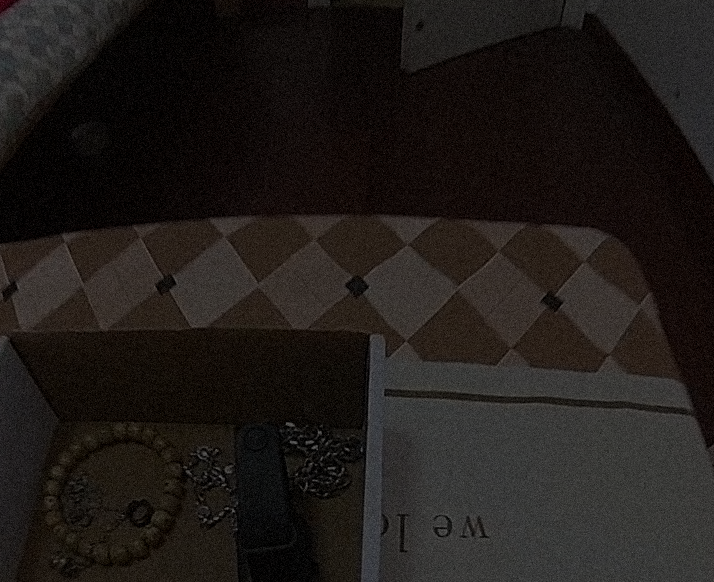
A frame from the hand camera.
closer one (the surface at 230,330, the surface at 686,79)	the surface at 230,330
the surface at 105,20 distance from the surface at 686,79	125.9 cm
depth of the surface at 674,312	101.0 cm
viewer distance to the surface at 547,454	29.4 cm
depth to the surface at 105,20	91.4 cm
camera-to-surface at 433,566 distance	25.3 cm
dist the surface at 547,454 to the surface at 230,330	16.9 cm
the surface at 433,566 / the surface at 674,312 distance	93.3 cm
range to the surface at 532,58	173.7 cm
